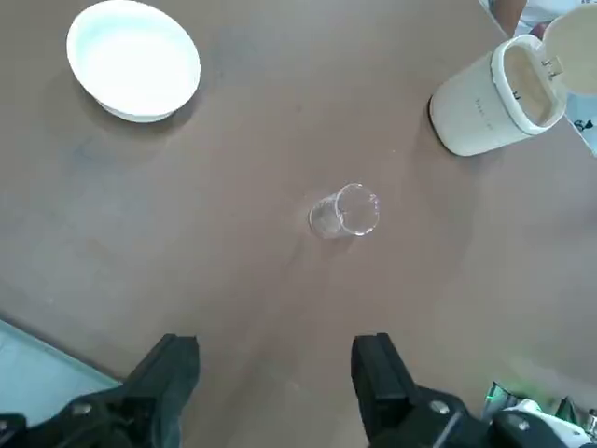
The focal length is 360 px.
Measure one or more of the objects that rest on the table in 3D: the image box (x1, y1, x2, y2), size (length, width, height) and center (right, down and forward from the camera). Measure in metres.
- clear glass cup: [309, 183, 380, 239], [0.113, 0.069, 0.056], [0.074, -0.016, 0.456] m

